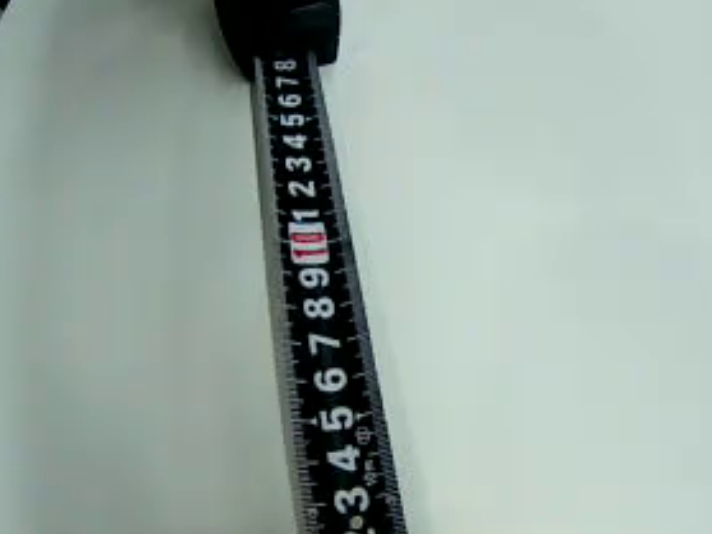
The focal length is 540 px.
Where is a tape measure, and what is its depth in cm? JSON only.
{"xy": [348, 494], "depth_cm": 12.2}
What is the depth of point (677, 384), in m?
0.140
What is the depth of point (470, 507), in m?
0.133
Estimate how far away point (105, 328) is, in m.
0.155
